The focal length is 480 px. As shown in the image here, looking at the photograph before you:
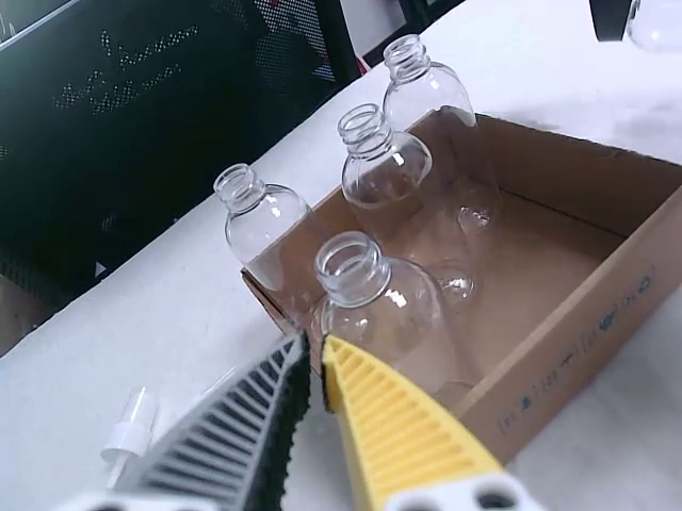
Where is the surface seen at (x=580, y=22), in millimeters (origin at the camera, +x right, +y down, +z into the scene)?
(195, -194, 395)

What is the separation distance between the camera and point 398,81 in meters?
0.252

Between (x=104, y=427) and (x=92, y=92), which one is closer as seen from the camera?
(x=104, y=427)

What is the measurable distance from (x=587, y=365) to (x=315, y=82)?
57.2 cm

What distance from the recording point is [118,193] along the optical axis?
1.900 feet

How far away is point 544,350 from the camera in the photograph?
0.574 feet

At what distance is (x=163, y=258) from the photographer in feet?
1.496

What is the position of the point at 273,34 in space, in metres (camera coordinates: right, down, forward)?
(-0.086, -0.281, 0.602)

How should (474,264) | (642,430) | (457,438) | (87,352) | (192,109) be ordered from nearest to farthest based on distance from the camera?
(457,438) < (642,430) < (474,264) < (87,352) < (192,109)

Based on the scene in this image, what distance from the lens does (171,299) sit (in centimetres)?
40.3

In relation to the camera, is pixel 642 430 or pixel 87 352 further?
pixel 87 352

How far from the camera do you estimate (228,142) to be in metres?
0.614

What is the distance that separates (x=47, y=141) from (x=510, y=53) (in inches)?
18.31

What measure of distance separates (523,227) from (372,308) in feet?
0.548

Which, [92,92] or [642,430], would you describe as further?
[92,92]

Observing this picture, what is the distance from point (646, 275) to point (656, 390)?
0.047m

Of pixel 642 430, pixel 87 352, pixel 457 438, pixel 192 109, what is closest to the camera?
pixel 457 438

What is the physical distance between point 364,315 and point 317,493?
0.126 m

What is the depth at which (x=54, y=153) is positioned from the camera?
1.701 feet

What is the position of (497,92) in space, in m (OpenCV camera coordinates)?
(0.125, -0.135, 0.388)

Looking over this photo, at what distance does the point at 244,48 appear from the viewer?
58.0cm

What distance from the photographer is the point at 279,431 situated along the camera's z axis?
99mm

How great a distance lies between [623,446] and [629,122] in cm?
20.9
